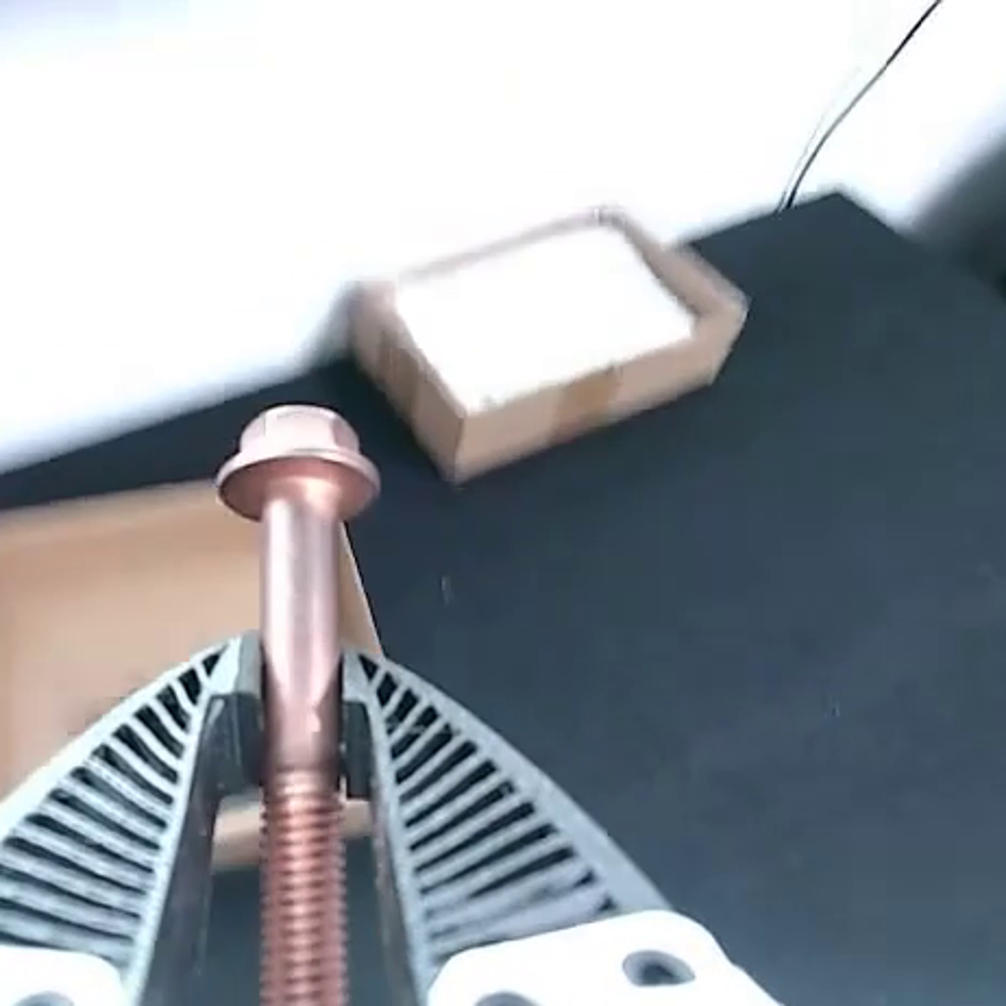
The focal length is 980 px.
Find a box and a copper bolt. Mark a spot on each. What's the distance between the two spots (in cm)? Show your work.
Box: at (469, 436), depth ≈ 53.4 cm
Copper bolt: at (299, 473), depth ≈ 13.7 cm
Difference in the image plane ≈ 6.4 cm
Depth difference = 53.4 - 13.7 = 39.7 cm
Distance = sqrt(difference in the image plane^2 + depth difference^2) = sqrt(6.4^2 + 39.7^2) = 40.2 cm
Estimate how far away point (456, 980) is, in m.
0.077
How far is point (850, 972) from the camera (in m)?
0.387
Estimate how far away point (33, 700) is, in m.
0.453
